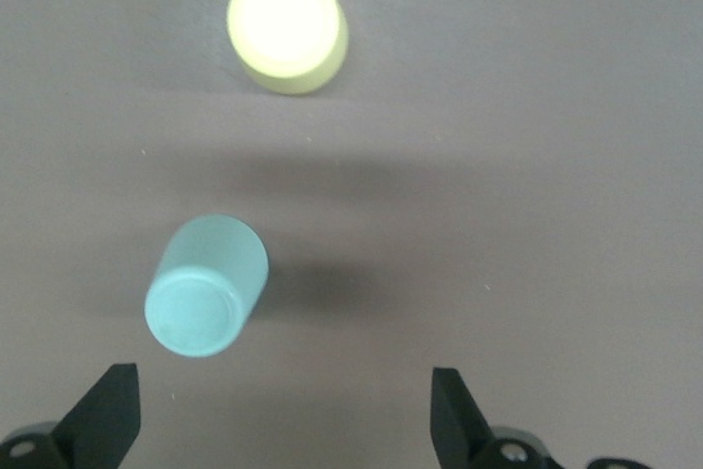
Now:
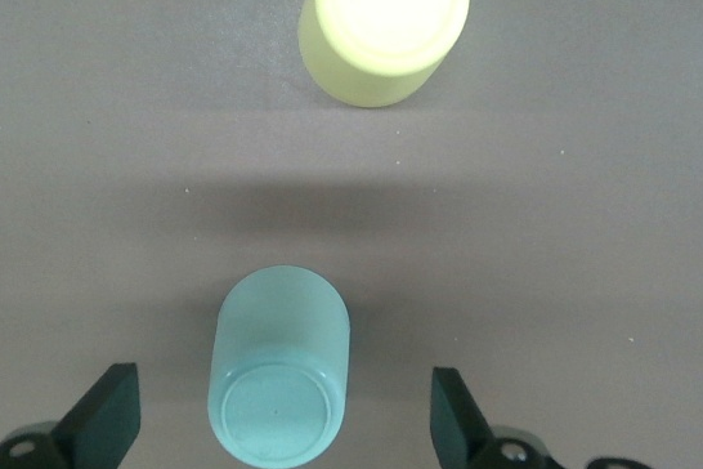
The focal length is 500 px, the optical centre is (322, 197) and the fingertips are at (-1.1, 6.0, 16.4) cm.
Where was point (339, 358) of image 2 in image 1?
[251, 286]
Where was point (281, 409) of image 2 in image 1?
[197, 314]
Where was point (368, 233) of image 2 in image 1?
[287, 194]
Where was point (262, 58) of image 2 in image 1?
[205, 51]
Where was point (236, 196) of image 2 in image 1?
[180, 158]
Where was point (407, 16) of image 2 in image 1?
[292, 35]
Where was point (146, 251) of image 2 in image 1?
[107, 198]
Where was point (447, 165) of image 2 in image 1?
[350, 143]
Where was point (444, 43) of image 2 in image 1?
[320, 55]
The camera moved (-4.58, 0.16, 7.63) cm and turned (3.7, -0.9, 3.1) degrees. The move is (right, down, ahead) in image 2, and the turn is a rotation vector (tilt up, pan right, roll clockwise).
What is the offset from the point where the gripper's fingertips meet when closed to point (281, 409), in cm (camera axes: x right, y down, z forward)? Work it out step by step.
Match in image 1: (197, 314)
Lens distortion: small
With the camera's turn undone = (197, 314) rotated by (-3.7, 0.9, -3.1) degrees = (211, 355)
Shift in x = 211 - 281 = -70 px
Pixels from centre = 211 - 322 = -111 px
Depth = (focal length * move right - pixels from centre * move ahead) / shift = (500 * (-4.58) - (-111) * 7.63) / (-70) = (-2290 - (-846.93)) / (-70) = -1443.07 / (-70) = 20.6 cm
Right of the camera = (x - centre x) * depth / focal length = (281 - 322) * 20.6 / 500 = -1.7 cm
Down from the camera = (y - centre y) * depth / focal length = (409 - 197) * 20.6 / 500 = 8.7 cm
Offset = (right, down, depth) - fingertips = (-1.7, 8.7, 20.6) - (-1.1, 6.0, 16.4) = (-0.6, 2.7, 4.2) cm
Between the fingers? no
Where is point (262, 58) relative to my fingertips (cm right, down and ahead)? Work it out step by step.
Match in image 1: (205, 51)
Lens distortion: small
With the camera's turn undone = (205, 51) rotated by (-3.7, 0.9, -3.1) degrees = (208, 92)
Shift in x = 208 - 262 = -54 px
Pixels from centre = 208 - 322 = -114 px
Depth = (focal length * move right - pixels from centre * move ahead) / shift = (500 * (-4.58) - (-114) * 7.63) / (-54) = (-2290 - (-869.82)) / (-54) = -1420.18 / (-54) = 26.3 cm
Right of the camera = (x - centre x) * depth / focal length = (262 - 322) * 26.3 / 500 = -3.2 cm
Down from the camera = (y - centre y) * depth / focal length = (58 - 197) * 26.3 / 500 = -7.3 cm
Offset = (right, down, depth) - fingertips = (-3.2, -7.3, 26.3) - (-1.1, 6.0, 16.4) = (-2.1, -13.3, 9.9) cm
Between the fingers? no
